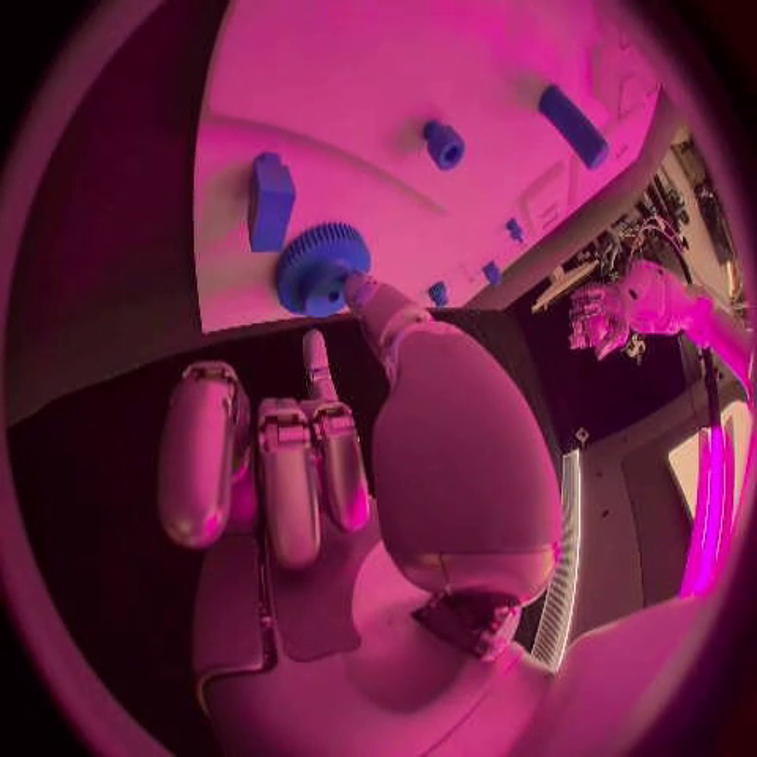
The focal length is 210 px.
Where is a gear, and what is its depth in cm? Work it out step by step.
Pixel: (324, 268)
Endpoints: (289, 311), (349, 226)
Apparent span = sqrt((349 - 289)^2 + (311 - 226)^2) = 104 px
Actual span ≈ 5.5 cm
Depth = focal length * actual span / apparent span = 210 * 5.5 / 104 = 11.1 cm
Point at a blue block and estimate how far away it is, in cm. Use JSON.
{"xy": [270, 196], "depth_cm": 5.3}
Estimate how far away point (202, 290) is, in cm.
9.1
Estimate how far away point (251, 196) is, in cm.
6.3
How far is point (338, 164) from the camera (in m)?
0.070
